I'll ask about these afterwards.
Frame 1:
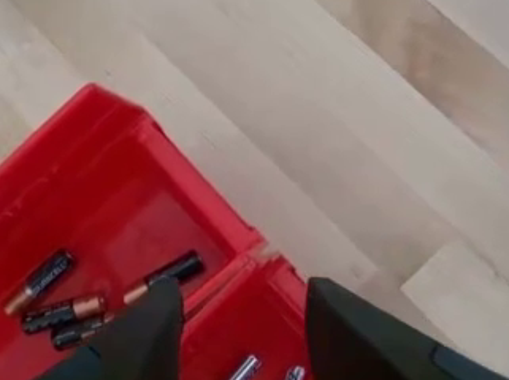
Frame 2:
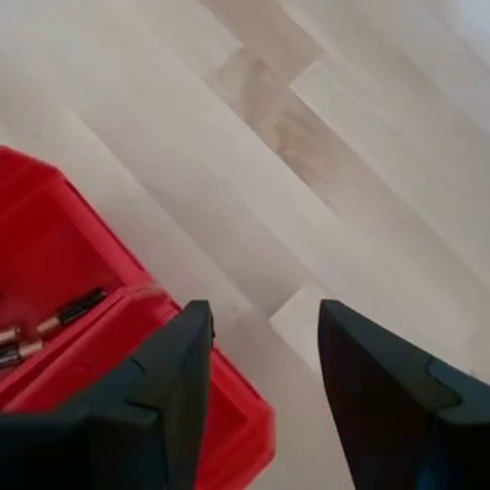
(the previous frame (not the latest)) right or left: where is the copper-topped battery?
left
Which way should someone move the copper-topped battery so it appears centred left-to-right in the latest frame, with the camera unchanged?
right
